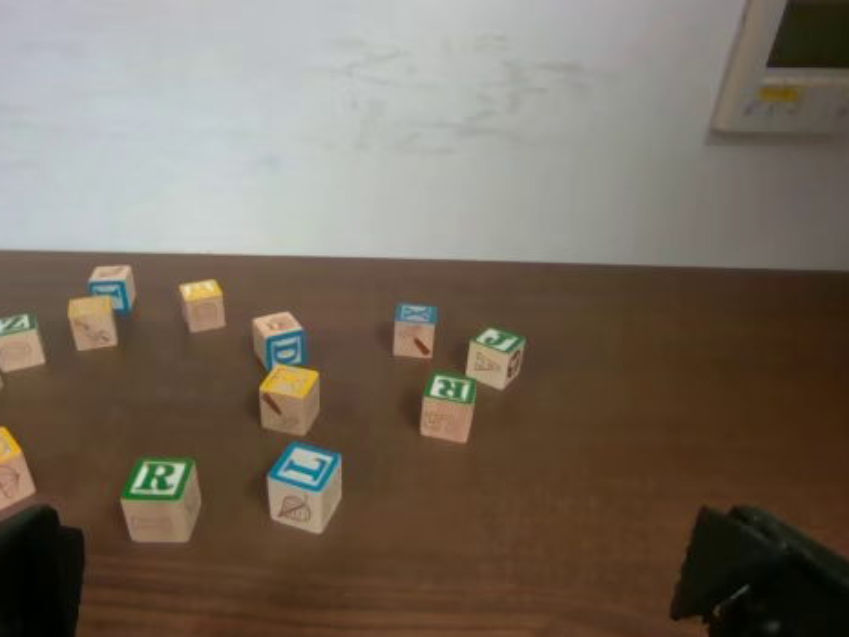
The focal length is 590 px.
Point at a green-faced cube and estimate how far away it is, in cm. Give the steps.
Location: (163, 493)
Edge pixels: (160, 459), (160, 541)
Span in pixels = 541 - 459 = 82 px
Real span ≈ 4.2 cm
Depth = focal length * real span / span in pixels = 590 * 4.2 / 82 = 30.2 cm
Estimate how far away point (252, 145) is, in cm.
58.7
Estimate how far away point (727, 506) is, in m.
0.342
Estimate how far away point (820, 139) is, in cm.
58.1
